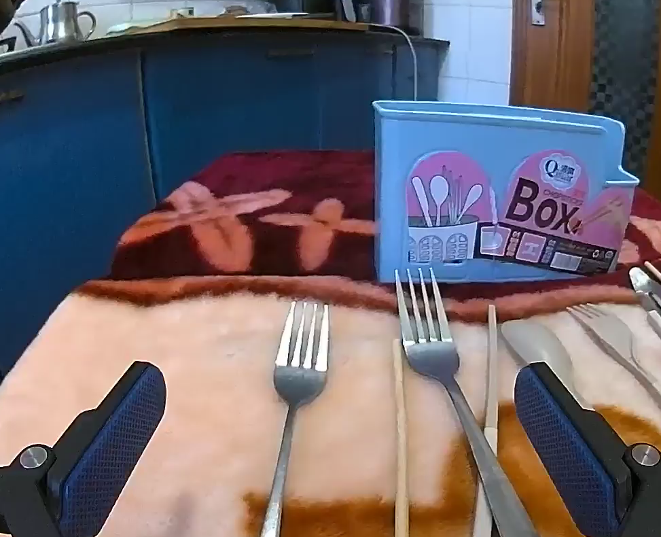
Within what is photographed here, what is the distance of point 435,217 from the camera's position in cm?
24.4

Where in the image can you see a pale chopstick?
(486, 424)

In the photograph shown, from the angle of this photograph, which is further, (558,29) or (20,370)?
(558,29)

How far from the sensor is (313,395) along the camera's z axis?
7.02 inches

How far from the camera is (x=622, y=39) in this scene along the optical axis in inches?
39.17

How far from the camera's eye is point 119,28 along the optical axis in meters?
0.837

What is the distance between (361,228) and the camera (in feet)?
1.083

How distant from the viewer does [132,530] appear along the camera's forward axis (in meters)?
0.118

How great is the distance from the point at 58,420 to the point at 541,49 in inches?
60.29

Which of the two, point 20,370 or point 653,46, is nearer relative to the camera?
point 20,370

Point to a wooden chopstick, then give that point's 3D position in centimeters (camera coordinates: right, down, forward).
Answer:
(400,493), at (2.4, 8.1, 13.4)

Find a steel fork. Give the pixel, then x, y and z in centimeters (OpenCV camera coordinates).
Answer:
[295, 391], at (-1.5, 5.5, 18.0)

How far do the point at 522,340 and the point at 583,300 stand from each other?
0.073 metres

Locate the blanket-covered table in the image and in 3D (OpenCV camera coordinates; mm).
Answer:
[190,459], at (-56, 76, 148)

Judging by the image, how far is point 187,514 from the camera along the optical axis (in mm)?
127

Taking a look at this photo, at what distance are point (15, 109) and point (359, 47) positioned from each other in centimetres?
87.7

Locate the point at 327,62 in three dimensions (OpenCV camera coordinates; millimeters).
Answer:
(-9, -503, 945)

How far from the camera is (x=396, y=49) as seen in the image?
117.3 centimetres

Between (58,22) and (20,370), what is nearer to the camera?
(20,370)

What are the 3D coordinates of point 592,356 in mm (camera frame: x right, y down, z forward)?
(137, 48, 187)

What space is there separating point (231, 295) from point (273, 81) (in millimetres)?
710
